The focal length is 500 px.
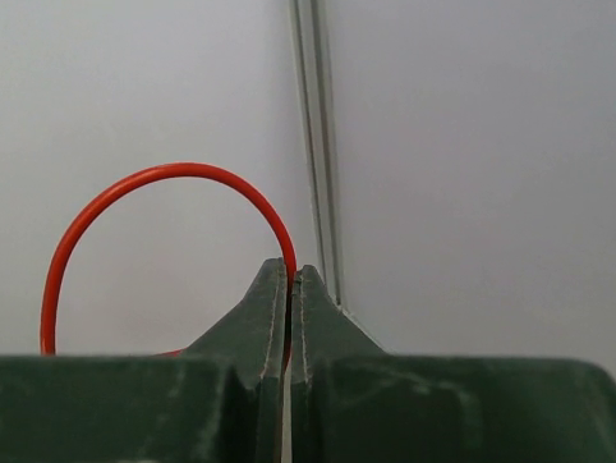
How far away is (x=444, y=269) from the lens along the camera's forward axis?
585 mm

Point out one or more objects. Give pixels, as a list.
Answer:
- single red wire (162,174)

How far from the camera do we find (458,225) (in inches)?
20.90

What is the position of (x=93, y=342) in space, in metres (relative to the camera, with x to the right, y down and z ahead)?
(-0.285, 0.147, 0.664)

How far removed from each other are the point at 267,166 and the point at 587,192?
0.40 m

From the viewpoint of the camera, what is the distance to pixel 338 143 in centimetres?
67.5

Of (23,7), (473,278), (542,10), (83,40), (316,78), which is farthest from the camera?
(316,78)

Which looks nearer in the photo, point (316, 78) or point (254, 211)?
point (316, 78)

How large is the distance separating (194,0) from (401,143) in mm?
267

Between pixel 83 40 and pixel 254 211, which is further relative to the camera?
pixel 254 211

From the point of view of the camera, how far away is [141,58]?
0.51 metres

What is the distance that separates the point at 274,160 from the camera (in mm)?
678

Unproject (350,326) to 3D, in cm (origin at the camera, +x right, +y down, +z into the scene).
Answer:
(0.8, 1.8, 9.5)

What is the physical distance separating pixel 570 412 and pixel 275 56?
606 mm

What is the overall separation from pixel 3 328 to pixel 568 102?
2.039 feet

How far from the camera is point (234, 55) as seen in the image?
0.56 meters

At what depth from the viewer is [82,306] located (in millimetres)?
625

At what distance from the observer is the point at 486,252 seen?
50.9 centimetres
